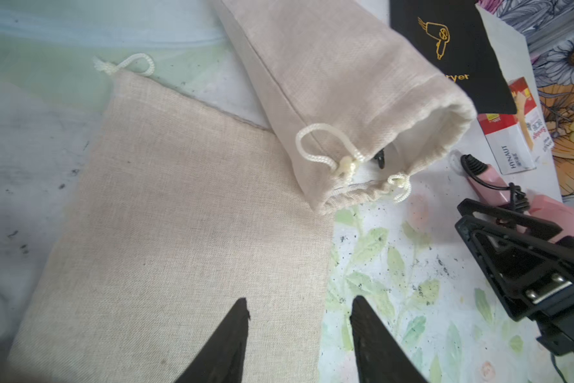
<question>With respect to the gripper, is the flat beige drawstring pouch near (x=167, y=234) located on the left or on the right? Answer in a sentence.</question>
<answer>The flat beige drawstring pouch near (x=167, y=234) lies to the gripper's left.</answer>
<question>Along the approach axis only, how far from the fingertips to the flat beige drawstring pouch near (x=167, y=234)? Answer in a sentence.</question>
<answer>To be level with the flat beige drawstring pouch near (x=167, y=234), the gripper must still advance 73 mm.</answer>
